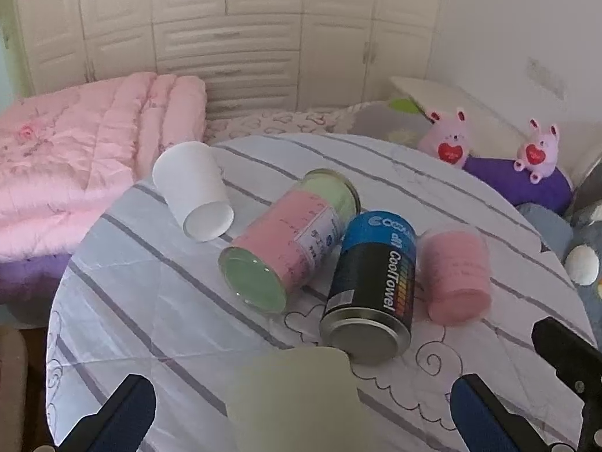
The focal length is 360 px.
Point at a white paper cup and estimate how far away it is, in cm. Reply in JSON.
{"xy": [193, 198], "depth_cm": 30.7}
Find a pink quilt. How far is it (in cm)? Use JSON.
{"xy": [59, 183], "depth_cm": 68.8}
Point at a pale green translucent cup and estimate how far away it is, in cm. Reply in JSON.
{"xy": [303, 444], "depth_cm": 16.1}
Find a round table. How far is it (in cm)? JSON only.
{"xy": [170, 334], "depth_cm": 26.7}
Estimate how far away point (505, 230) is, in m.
0.381
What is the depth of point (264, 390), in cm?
17.8
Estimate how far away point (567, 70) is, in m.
0.863
